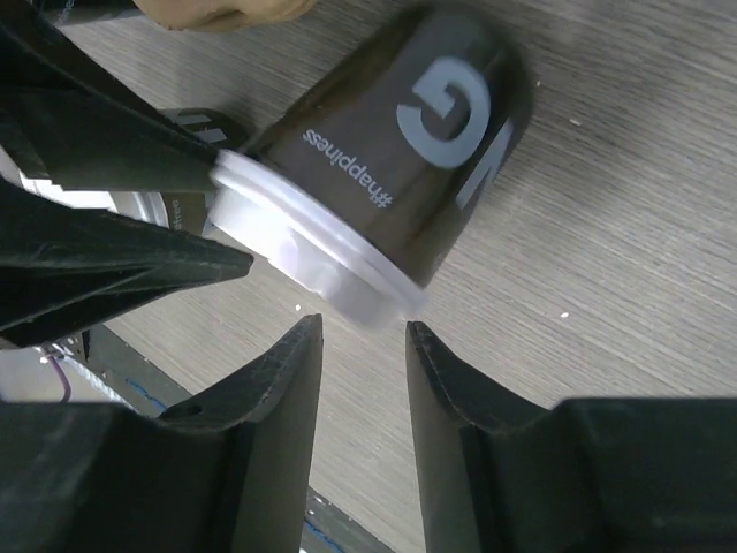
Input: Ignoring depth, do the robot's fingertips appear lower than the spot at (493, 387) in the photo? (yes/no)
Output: no
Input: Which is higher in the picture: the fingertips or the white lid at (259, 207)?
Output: the white lid at (259, 207)
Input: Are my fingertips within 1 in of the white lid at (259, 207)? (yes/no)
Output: no
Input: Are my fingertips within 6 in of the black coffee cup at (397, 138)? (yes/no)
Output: yes
